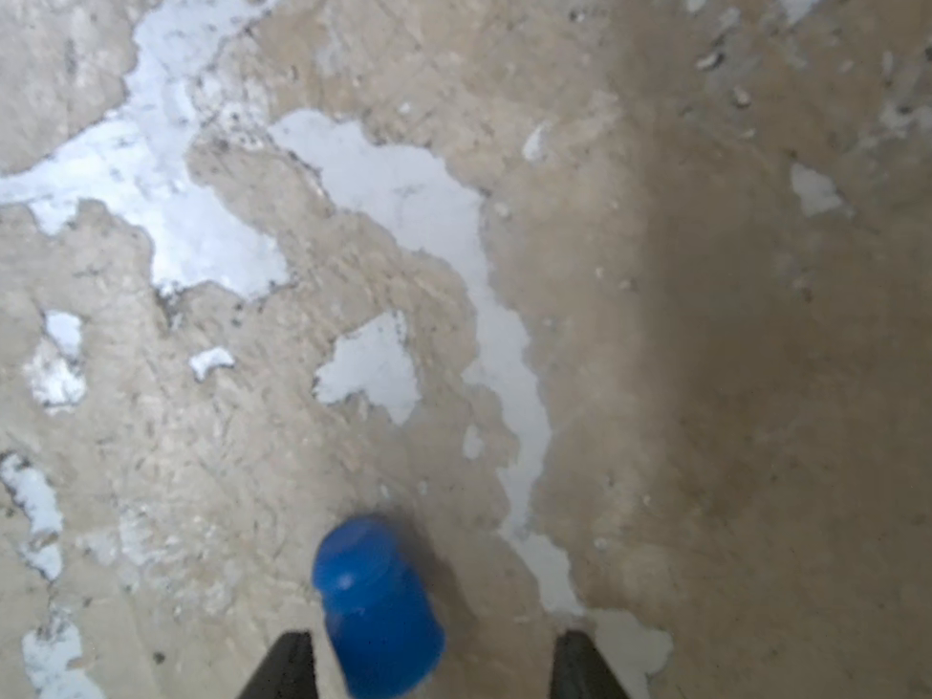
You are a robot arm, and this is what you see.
the blue stopper located at (386, 632) width (real):
1.5 cm
the blue stopper located at (386, 632) depth:
9.3 cm
